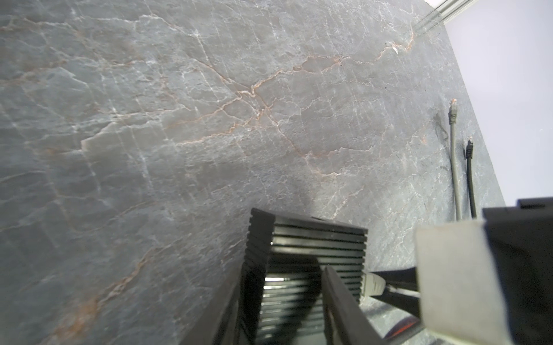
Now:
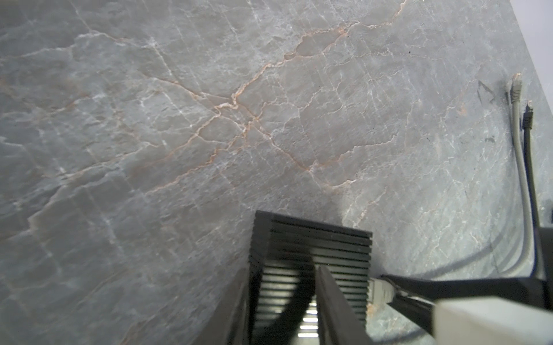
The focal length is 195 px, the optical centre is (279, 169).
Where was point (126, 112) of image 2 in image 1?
[170, 79]
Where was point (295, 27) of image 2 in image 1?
[302, 49]
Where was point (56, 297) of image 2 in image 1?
[93, 210]
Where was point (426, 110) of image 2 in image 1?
[396, 133]
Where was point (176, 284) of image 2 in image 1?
[191, 223]
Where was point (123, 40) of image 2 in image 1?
[175, 27]
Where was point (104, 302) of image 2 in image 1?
[131, 224]
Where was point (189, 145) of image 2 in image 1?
[215, 115]
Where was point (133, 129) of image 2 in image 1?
[173, 93]
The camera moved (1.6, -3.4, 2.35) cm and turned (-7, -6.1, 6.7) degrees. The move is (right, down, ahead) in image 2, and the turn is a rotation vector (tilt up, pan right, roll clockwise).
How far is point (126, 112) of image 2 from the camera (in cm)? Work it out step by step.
Match in image 1: (170, 79)
Lens distortion: small, but non-square pixels can throw off triangulation
Estimated depth: about 10.1 cm
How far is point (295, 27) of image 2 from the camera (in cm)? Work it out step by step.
Match in image 1: (302, 49)
Lens distortion: small, but non-square pixels can throw off triangulation
Estimated depth: about 15.3 cm
